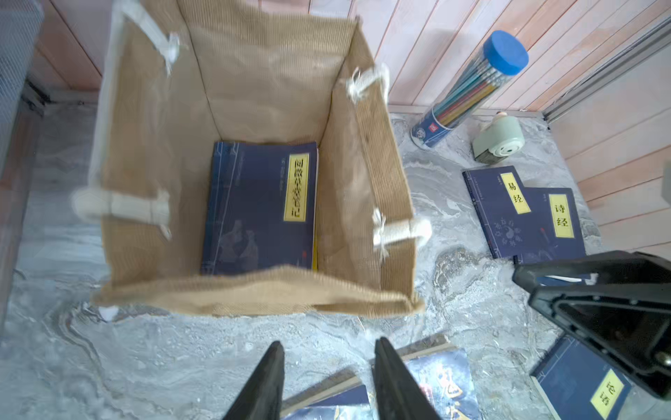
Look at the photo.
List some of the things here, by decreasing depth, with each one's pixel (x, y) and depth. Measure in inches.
1. dark blue book: [557, 220], 19.3 in
2. dark blue book: [509, 223], 19.0 in
3. pale green pencil sharpener: [503, 137], 18.7 in
4. dark blue book: [444, 377], 13.8 in
5. clear pencil tube: [502, 56], 12.9 in
6. dark blue book: [260, 215], 12.8 in
7. beige fabric tote bag: [181, 78], 8.8 in

